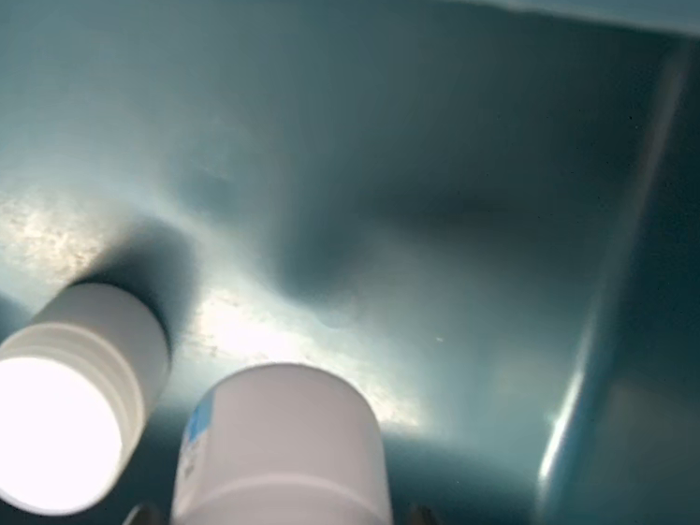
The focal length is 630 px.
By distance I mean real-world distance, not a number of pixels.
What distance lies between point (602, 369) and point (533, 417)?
1.9cm

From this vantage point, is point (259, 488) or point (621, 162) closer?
point (259, 488)

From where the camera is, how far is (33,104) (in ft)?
0.431

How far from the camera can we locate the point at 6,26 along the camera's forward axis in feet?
0.412

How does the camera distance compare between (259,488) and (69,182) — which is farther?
(69,182)

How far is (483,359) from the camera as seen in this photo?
154mm

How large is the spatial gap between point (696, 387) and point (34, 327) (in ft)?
0.415

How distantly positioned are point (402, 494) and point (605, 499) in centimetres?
4.5

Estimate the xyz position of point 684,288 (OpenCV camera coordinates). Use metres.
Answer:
(0.062, 0.004, 0.130)

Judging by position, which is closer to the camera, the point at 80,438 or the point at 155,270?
the point at 80,438

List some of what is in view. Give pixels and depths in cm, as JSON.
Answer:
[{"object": "drawer", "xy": [342, 226], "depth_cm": 14.4}, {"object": "paint cans", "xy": [52, 421], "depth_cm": 12.3}]

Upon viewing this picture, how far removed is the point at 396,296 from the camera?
14.9cm

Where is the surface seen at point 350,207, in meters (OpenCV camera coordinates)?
(-0.001, -0.012, 0.142)

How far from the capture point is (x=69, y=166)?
13.6cm

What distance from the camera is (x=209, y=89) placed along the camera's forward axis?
13.3 centimetres

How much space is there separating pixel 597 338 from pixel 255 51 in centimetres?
9.6

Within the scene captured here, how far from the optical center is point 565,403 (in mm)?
157

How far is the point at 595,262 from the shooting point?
0.486 feet
